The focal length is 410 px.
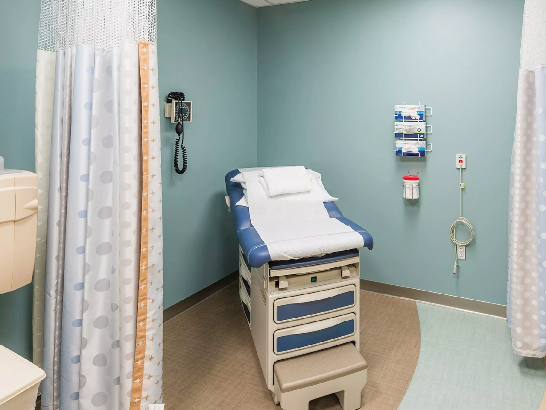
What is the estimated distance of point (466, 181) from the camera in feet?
9.74

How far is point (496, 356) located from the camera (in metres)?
2.49

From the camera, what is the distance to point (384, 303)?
128 inches

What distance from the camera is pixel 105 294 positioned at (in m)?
1.61

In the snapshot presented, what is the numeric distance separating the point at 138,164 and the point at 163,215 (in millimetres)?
1279

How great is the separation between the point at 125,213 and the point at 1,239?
1.41ft

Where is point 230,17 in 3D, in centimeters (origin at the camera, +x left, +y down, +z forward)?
(35, -151, 335)

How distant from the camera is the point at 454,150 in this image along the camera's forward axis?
9.76 feet

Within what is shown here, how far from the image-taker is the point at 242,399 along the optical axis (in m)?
2.14

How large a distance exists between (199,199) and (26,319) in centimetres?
146

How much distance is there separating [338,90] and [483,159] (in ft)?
4.01

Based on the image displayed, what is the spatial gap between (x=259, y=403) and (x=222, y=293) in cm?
142

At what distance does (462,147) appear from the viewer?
9.67ft

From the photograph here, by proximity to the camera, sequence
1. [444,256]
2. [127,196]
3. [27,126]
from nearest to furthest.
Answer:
[127,196], [27,126], [444,256]

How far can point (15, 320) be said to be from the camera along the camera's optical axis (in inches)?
77.8

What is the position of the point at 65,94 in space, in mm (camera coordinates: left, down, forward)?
(820, -436, 1648)

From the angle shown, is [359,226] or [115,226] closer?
[115,226]

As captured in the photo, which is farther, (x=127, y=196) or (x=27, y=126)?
(x=27, y=126)

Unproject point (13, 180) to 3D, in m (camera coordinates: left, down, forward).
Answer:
(0.94, -0.09, 1.50)

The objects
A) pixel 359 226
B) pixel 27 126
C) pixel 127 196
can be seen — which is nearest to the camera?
pixel 127 196

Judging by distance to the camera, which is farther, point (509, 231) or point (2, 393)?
point (509, 231)

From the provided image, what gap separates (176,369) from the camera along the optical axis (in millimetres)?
2383

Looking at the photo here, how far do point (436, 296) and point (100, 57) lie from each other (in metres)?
2.80
